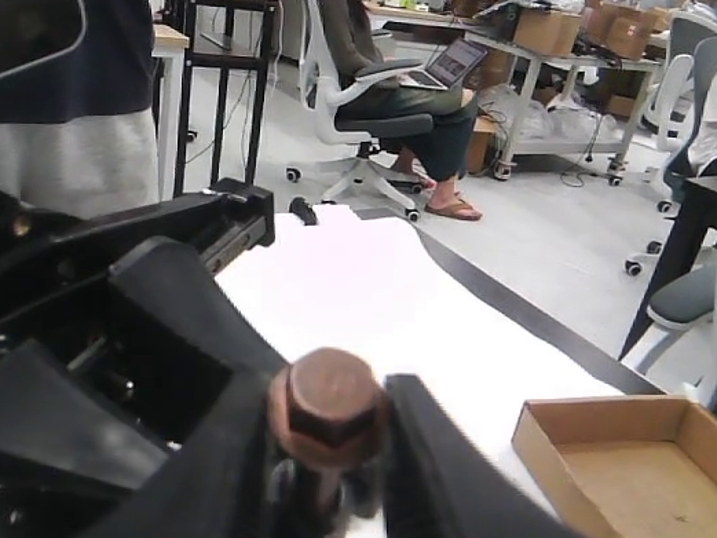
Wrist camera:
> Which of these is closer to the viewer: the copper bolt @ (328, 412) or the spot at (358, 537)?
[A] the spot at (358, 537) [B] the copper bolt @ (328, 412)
[B] the copper bolt @ (328, 412)
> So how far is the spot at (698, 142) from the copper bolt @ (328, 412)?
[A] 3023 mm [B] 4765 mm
[A] 3023 mm
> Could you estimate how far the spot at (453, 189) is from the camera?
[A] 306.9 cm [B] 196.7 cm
[A] 306.9 cm
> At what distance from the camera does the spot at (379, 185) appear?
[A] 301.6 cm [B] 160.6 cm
[A] 301.6 cm
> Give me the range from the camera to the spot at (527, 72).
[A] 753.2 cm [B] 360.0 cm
[B] 360.0 cm
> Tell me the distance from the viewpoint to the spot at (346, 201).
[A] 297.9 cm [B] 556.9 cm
[A] 297.9 cm
